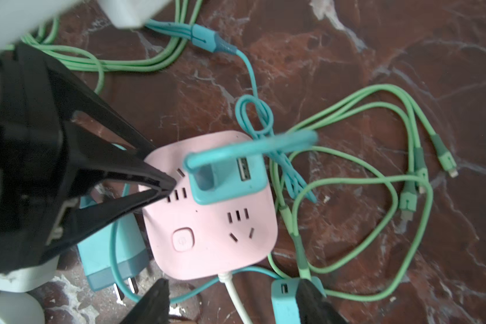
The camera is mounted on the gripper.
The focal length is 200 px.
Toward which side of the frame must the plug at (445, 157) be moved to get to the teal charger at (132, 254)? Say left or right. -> left
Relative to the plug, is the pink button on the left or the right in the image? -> left
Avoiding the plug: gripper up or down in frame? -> down
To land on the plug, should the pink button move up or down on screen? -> up
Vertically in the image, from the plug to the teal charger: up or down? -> down
